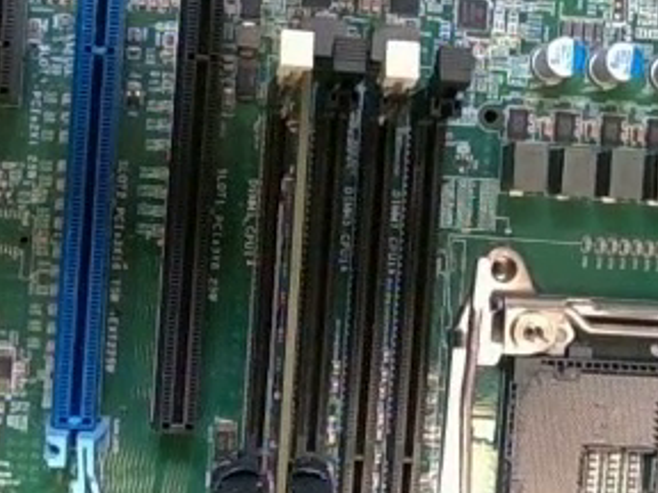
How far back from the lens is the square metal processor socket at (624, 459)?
roughly 204 millimeters
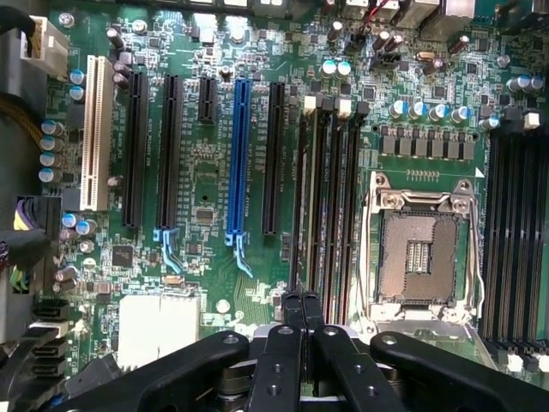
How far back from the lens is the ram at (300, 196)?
roughly 207 millimeters
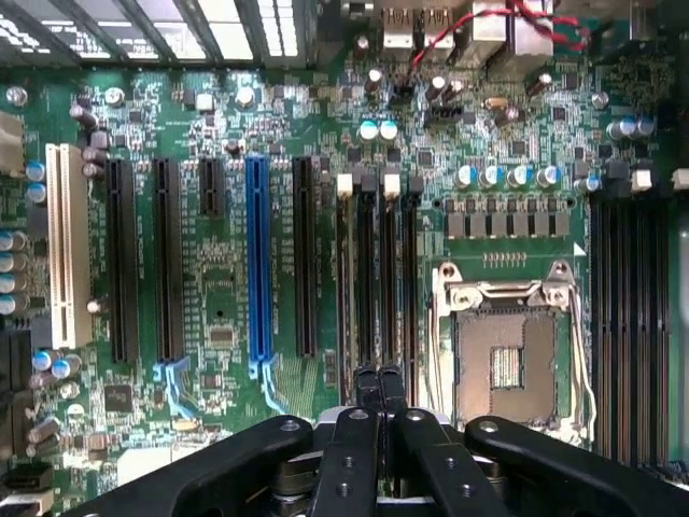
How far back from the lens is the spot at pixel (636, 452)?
roughly 207 millimeters
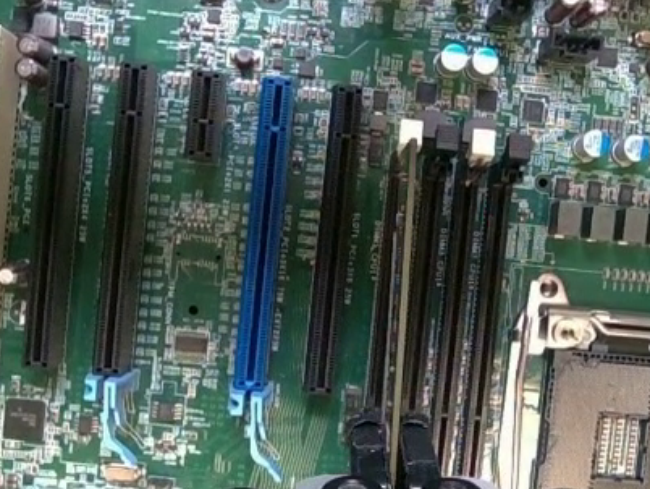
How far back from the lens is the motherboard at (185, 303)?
roughly 193 millimeters
